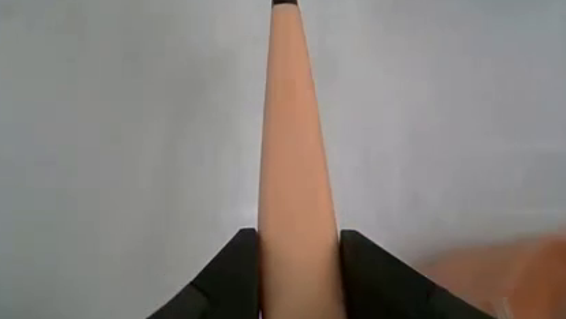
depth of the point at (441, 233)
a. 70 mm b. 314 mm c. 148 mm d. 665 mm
b. 314 mm
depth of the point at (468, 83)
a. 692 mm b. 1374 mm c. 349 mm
c. 349 mm
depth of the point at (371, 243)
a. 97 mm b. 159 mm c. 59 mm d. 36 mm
a. 97 mm
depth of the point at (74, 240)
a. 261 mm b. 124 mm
a. 261 mm
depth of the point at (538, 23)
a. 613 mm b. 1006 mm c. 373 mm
c. 373 mm
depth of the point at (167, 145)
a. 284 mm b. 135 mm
a. 284 mm
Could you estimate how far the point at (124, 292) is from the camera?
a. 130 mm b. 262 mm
b. 262 mm
